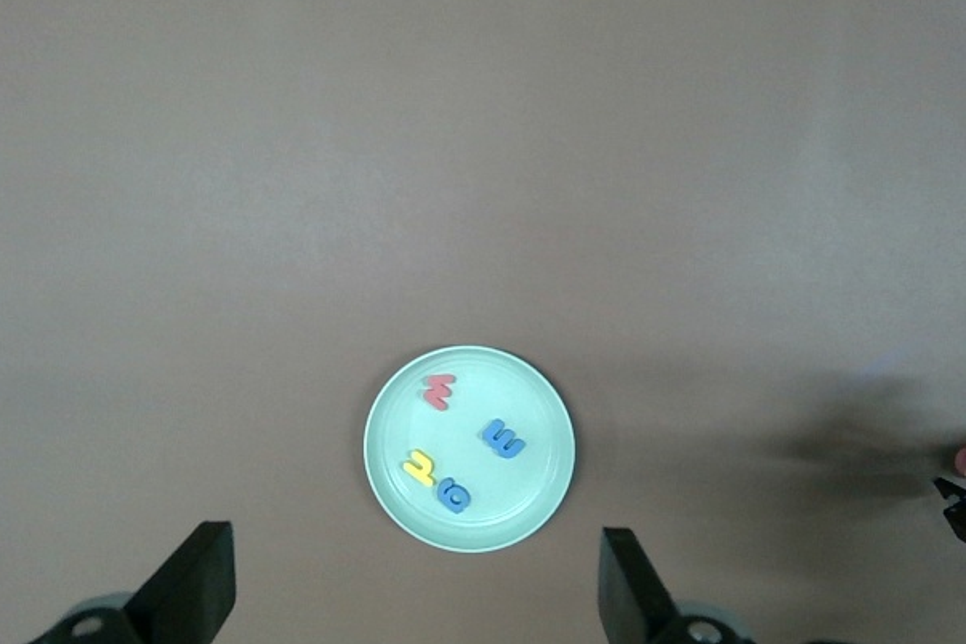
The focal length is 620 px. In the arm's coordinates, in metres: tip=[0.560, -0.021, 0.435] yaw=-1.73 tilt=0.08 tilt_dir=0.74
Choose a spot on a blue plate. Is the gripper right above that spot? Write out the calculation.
Blue plate: pixel (470, 436)
Going straight down, the gripper lands at: (475, 368)
Offset right in the picture: about -0.006 m
Offset up in the picture: about -0.067 m
Picture right, in the arm's axes = (cos(yaw), sin(yaw)) = (cos(-1.73), sin(-1.73)) = (-0.159, -0.987)
Picture up, in the arm's axes = (-sin(yaw), cos(yaw)) = (0.987, -0.159)
Move = offset right * picture right + offset up * picture up = -0.006 * (-0.159, -0.987) + (-0.067) * (0.987, -0.159) = (-0.065, 0.017) m
Goal = tip + move = (0.560, -0.021) + (-0.065, 0.017) = (0.495, -0.004) m
Length of the move = sqrt((-0.065)^2 + 0.017^2) = 0.067 m
Lined up (within 0.02 m)? 0.067 >= 0.02, so no
